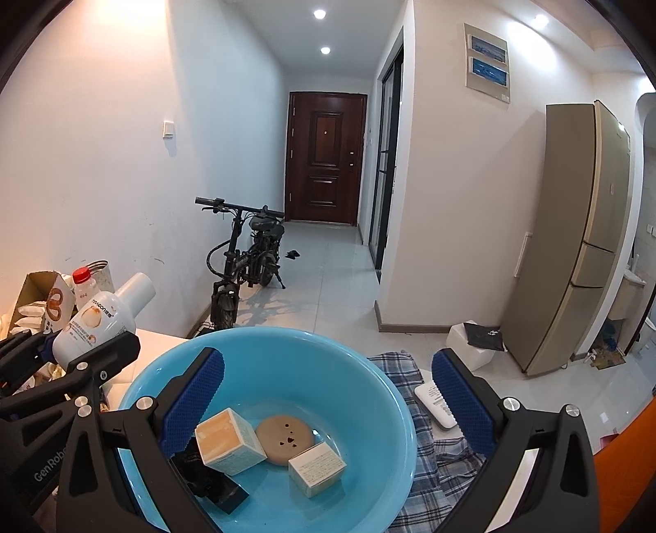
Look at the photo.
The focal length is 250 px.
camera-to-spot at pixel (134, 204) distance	834 mm
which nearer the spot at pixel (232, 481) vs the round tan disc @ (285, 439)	the spot at pixel (232, 481)
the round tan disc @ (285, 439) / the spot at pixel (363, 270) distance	2343 mm
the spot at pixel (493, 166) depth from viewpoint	1133 mm
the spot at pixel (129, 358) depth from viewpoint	107 mm
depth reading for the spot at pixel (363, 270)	2563 mm
